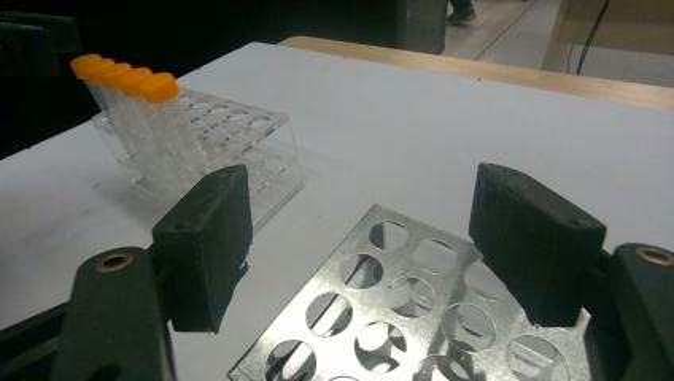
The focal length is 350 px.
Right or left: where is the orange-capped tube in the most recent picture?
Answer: Left
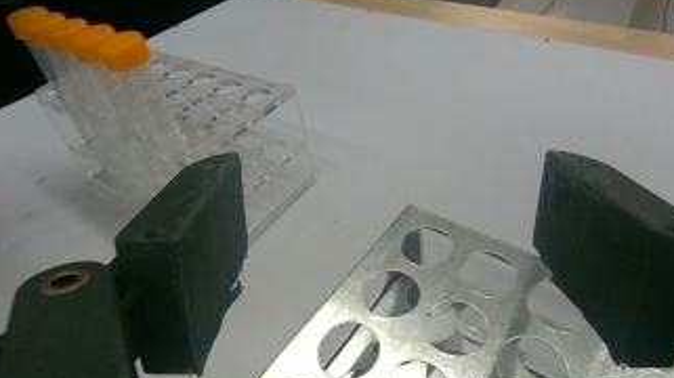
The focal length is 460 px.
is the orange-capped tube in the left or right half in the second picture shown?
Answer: Left
